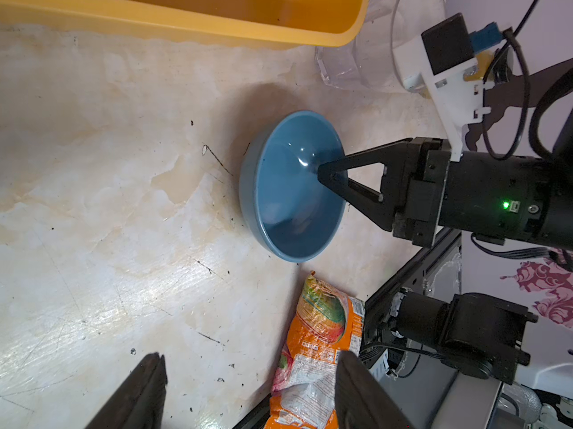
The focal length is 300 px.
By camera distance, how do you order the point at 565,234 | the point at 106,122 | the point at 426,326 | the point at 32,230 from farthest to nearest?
the point at 426,326
the point at 565,234
the point at 106,122
the point at 32,230

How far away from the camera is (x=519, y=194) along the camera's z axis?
219 millimetres

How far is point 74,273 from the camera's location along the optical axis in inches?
6.56

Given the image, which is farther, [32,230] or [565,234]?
[565,234]

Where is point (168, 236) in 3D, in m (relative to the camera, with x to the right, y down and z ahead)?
(-0.087, 0.015, 0.209)

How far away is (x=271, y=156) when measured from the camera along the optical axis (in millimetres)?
265

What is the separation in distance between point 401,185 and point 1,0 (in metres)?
0.241

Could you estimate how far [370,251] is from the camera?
0.435 metres

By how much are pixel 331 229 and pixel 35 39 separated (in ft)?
0.813

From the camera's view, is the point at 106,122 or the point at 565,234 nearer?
the point at 106,122

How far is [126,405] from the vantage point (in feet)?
0.221

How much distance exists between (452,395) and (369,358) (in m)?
0.380

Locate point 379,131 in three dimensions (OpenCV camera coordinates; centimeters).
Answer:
(12.2, -10.5, 41.8)

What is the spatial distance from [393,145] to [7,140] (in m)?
0.249

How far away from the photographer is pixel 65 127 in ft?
0.506

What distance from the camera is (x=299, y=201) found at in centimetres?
29.3

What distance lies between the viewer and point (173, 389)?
0.745ft

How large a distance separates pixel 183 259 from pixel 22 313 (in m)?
0.100

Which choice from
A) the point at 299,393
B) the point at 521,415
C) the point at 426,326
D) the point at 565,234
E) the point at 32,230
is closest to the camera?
the point at 32,230

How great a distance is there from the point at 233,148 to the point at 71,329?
16.4 cm

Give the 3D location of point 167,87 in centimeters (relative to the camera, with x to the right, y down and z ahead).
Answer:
(-8.4, -8.3, 19.6)

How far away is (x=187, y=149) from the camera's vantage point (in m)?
0.213

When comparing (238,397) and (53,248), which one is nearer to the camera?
(53,248)
